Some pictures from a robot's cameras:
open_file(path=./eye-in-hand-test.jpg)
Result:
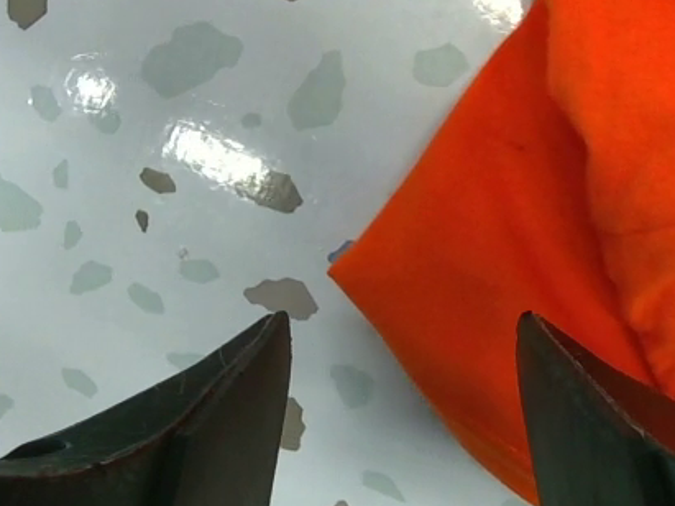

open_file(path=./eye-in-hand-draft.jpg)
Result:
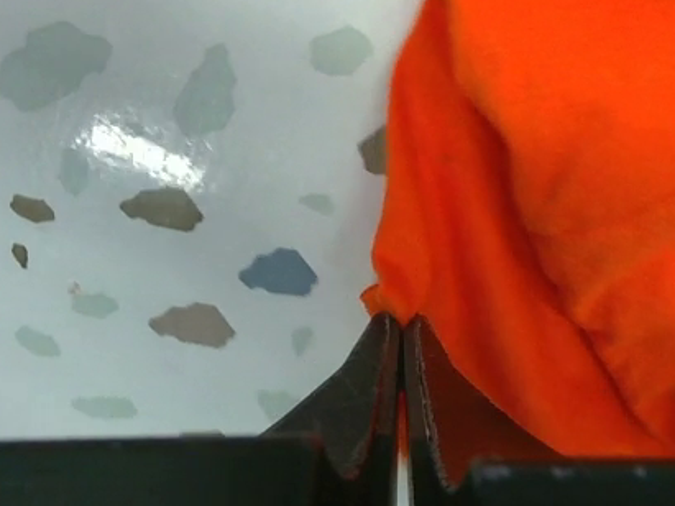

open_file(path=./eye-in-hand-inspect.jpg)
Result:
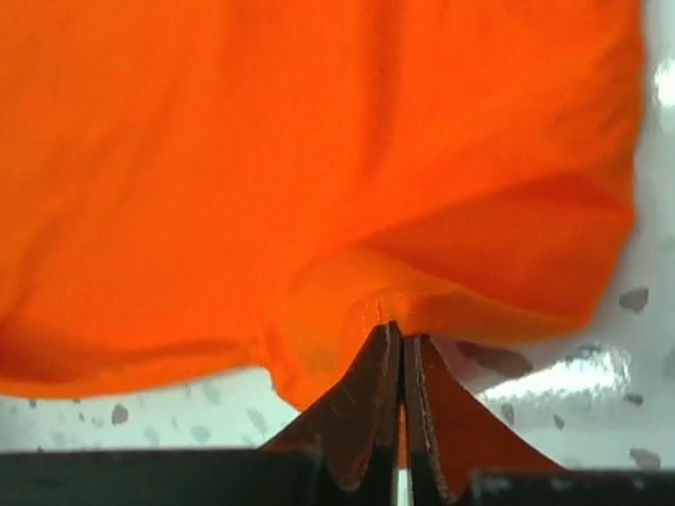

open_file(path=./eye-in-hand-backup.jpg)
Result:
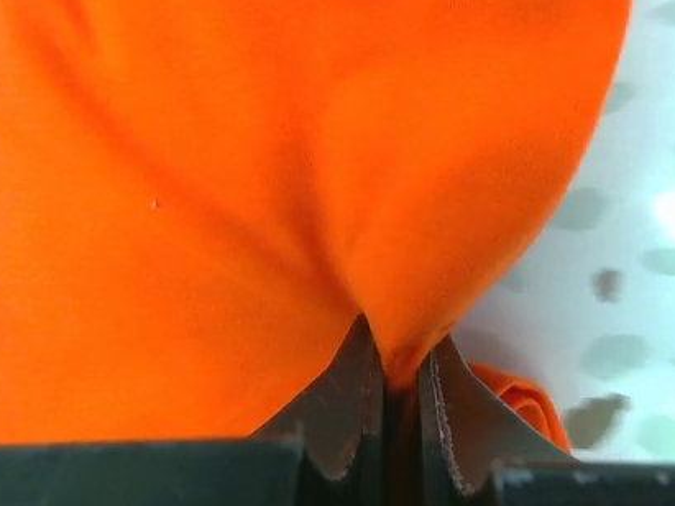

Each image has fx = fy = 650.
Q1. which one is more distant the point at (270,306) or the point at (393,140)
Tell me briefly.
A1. It's the point at (270,306).

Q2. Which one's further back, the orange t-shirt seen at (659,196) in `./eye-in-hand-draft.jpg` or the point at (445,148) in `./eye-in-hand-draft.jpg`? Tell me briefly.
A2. The point at (445,148) in `./eye-in-hand-draft.jpg` is farther.

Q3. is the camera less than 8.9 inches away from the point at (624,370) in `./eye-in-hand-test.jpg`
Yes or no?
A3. yes

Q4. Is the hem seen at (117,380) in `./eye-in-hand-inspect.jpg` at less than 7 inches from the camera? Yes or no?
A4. no

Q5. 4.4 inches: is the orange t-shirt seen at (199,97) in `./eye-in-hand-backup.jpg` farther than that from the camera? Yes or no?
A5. yes

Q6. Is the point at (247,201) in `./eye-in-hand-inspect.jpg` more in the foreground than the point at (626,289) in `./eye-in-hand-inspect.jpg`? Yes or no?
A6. no

